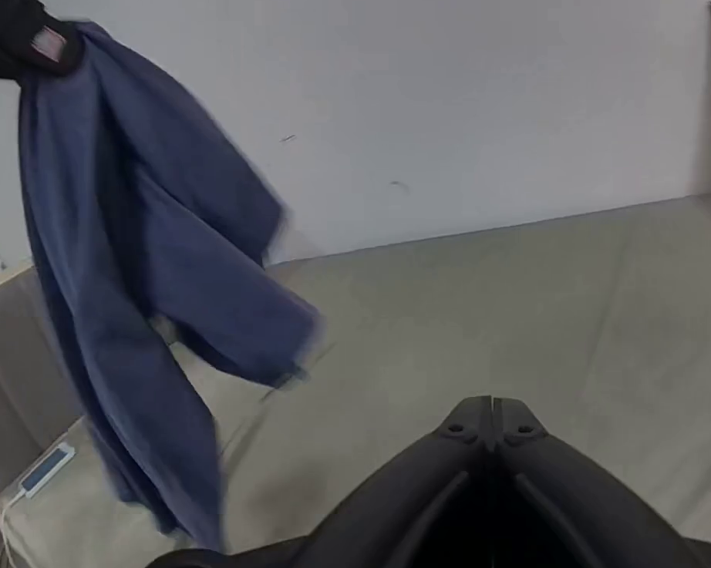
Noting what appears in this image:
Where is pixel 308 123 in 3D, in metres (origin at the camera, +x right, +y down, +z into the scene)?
(-0.163, -0.482, 1.301)

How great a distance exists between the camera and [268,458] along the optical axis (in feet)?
2.04

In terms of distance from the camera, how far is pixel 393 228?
1.33m

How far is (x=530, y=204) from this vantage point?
1105 millimetres

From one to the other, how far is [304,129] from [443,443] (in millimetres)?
1337

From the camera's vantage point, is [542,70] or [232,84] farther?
[232,84]

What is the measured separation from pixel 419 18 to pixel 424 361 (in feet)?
2.86

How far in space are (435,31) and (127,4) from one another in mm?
1336

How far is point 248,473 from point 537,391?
423mm

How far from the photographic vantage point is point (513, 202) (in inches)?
44.19

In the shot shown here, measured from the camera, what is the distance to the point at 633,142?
0.90 meters

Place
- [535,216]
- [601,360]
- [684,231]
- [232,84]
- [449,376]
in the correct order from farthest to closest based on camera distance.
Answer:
1. [232,84]
2. [535,216]
3. [684,231]
4. [449,376]
5. [601,360]

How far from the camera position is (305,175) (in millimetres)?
1390

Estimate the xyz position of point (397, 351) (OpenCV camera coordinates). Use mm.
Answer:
(70, 118, 767)

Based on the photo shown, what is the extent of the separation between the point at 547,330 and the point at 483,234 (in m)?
0.53

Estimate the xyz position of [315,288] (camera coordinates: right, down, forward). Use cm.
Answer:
(-10.7, 1.3, 119.1)

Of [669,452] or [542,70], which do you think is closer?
[669,452]

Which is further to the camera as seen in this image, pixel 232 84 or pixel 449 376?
pixel 232 84

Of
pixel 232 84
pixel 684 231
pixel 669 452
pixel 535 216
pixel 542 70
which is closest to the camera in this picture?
pixel 669 452

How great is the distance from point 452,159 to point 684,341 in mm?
816

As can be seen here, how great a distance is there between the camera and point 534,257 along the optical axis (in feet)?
2.94

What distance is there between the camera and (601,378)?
505mm

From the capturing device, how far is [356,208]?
1.36 metres
